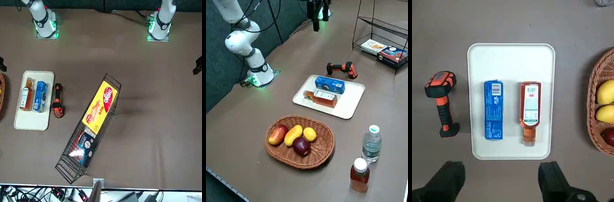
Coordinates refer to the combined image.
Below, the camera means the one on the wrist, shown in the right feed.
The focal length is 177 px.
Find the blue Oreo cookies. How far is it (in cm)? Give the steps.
Pixel: (494, 110)
Edges: (493, 80), (493, 139)
Size in pixels = 139 - 80 = 59 px
True size ~ 17.5 cm
Depth = focal length * true size / size in pixels = 177 * 17.5 / 59 = 52.5 cm
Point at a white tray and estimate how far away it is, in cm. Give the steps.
Pixel: (511, 54)
Edges: (511, 43), (511, 159)
Size in pixels = 159 - 43 = 116 px
True size ~ 38.1 cm
Depth = focal length * true size / size in pixels = 177 * 38.1 / 116 = 58.1 cm
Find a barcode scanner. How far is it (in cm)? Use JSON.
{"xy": [442, 101], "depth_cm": 48.8}
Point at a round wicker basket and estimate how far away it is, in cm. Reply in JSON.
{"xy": [594, 94], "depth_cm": 50.7}
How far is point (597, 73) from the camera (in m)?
0.497
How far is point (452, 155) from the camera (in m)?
0.611
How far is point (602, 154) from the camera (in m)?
0.612
